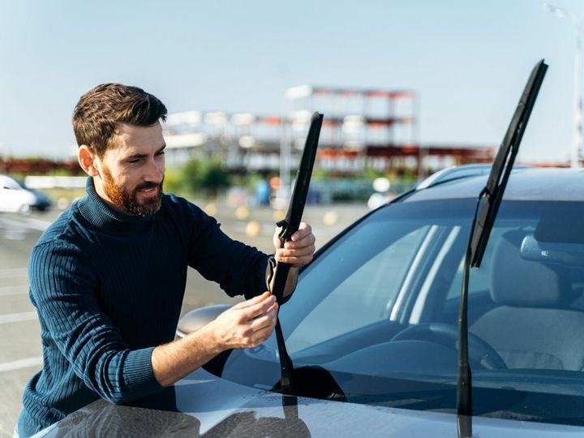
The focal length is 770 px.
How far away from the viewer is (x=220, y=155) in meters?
76.9

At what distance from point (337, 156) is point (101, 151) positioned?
2944 inches

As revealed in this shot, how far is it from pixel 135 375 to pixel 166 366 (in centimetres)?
8

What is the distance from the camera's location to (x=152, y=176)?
2.13 metres

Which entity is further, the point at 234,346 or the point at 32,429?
the point at 32,429

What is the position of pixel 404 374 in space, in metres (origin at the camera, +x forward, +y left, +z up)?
(2.17, -0.32, -0.44)

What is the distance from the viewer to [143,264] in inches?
87.0

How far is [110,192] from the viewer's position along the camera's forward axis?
84.6 inches

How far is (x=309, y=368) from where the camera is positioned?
87.8 inches

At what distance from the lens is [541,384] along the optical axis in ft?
6.86

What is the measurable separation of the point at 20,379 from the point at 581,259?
4.22m

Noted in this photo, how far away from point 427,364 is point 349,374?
0.88 feet

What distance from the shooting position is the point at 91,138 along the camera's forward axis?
84.0 inches

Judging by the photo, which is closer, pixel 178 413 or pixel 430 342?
pixel 178 413

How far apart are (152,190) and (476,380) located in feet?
3.42

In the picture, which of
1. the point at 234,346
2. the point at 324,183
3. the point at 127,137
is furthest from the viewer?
the point at 324,183

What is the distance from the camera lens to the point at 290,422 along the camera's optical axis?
178 cm

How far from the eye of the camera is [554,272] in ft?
8.66

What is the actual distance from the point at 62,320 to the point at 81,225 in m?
0.29

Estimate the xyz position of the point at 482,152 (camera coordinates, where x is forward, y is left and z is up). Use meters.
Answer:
(73.56, -18.19, 6.40)

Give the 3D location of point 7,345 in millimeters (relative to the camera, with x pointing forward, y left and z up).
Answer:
(6645, 2456, -1090)

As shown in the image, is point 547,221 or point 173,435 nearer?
point 173,435

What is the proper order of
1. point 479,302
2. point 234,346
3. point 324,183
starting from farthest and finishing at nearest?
point 324,183 > point 479,302 > point 234,346
